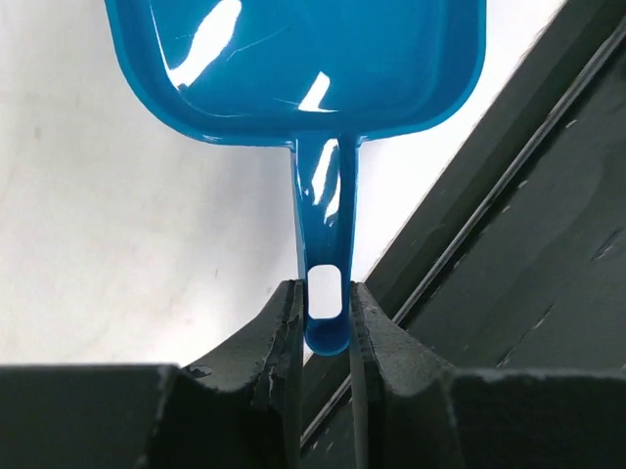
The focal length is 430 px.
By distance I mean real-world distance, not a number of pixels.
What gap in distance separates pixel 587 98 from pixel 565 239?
71mm

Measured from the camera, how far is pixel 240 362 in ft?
0.26

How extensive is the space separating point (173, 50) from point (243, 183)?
0.258 ft

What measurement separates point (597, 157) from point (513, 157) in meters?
0.04

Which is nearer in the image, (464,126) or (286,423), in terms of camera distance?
(286,423)

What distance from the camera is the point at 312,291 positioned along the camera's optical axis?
148 millimetres

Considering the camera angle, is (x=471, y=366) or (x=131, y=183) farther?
(x=471, y=366)

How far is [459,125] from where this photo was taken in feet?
0.63

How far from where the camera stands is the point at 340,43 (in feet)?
0.46

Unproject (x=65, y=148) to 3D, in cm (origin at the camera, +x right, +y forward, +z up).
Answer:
(-11.5, 20.4, 4.0)

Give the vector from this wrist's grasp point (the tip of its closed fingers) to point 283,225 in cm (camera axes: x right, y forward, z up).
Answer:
(-2.3, 6.5, 2.5)

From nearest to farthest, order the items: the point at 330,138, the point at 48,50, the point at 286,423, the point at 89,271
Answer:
the point at 286,423, the point at 330,138, the point at 48,50, the point at 89,271

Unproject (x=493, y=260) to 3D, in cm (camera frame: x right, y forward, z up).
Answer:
(9.8, 22.2, -1.4)

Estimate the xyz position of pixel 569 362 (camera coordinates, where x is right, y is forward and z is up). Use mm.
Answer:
(154, 240, -77)

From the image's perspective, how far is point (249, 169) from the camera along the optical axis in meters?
0.20

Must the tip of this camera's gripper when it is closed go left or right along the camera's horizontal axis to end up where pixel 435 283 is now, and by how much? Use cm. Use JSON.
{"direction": "right", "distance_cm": 6.0}

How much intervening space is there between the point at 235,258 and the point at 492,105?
14.6cm

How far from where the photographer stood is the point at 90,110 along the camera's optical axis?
0.648 feet

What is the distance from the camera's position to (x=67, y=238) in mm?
220

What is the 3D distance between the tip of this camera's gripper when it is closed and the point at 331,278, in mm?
5

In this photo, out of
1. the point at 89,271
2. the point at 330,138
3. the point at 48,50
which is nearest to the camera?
the point at 330,138

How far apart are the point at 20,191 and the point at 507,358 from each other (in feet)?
0.90

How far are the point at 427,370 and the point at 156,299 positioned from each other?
0.627 feet

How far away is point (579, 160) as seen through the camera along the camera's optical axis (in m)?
0.20

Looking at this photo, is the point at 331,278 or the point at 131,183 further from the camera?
the point at 131,183

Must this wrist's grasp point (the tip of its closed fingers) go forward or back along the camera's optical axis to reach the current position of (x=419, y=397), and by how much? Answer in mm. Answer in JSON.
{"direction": "back", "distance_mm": 109}

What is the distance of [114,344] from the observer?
0.24 metres
